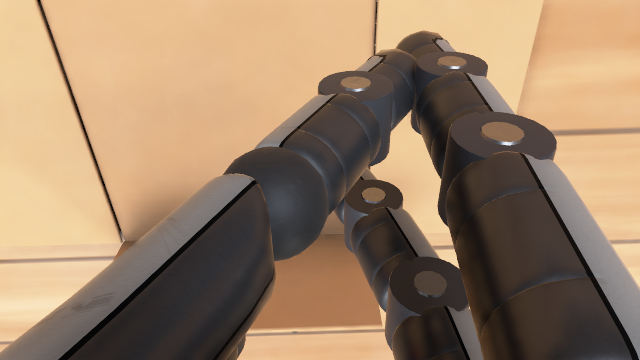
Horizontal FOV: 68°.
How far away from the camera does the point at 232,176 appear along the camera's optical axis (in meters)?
0.071

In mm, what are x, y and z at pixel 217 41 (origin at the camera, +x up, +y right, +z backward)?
(78, -57, -266)

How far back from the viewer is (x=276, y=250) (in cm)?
7.5

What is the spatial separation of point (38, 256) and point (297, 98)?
0.243 meters

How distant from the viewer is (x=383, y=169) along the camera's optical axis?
31.5cm

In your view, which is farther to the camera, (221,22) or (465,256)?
(221,22)

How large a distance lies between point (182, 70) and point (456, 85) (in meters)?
0.212

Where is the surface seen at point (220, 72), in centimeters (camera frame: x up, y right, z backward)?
(6.3, -5.8, -27.6)

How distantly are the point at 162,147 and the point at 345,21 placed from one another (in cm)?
14.0

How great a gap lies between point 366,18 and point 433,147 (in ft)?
0.612

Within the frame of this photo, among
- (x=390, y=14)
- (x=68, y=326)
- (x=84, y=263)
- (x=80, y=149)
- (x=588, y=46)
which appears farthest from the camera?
(x=84, y=263)

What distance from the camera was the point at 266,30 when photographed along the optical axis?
263 millimetres

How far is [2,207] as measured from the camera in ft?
1.072

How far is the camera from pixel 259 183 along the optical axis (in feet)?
0.237

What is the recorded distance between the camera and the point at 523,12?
25.8 centimetres

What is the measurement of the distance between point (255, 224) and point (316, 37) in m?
0.218

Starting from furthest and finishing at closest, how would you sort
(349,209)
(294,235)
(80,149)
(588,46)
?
(80,149), (588,46), (349,209), (294,235)

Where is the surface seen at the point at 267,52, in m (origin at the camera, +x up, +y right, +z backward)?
(0.073, -0.030, -0.270)

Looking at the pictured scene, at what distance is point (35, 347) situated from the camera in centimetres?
4.7

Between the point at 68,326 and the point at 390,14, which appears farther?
the point at 390,14

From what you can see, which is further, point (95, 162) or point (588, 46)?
point (95, 162)

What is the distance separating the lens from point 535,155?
0.075 meters

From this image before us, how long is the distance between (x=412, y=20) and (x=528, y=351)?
0.236m
